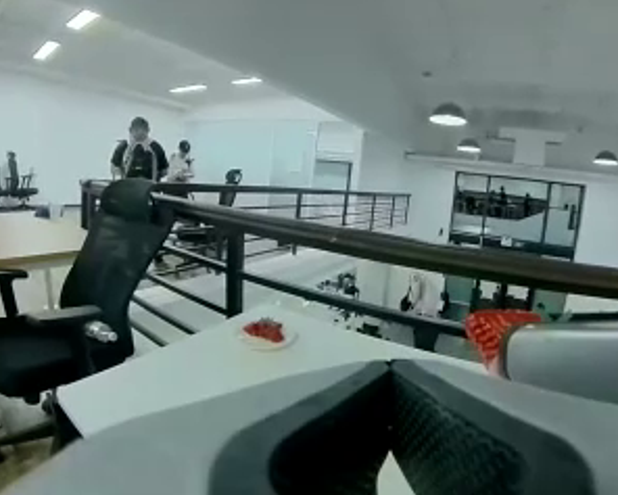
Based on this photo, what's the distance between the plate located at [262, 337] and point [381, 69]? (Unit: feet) 16
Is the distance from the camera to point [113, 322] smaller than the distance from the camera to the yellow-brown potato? Yellow-brown potato not found.
